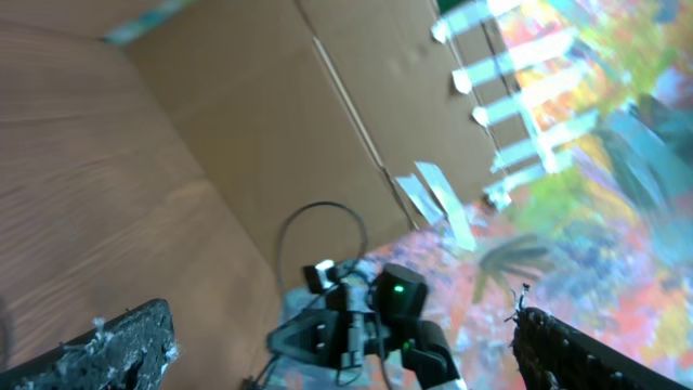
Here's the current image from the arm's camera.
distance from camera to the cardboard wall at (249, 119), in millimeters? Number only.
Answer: 933
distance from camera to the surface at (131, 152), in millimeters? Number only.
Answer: 705
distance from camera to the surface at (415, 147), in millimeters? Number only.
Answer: 982
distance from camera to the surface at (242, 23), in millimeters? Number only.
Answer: 862
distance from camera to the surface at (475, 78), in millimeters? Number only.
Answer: 934
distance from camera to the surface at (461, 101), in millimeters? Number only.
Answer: 950
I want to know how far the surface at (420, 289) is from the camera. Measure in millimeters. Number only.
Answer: 482
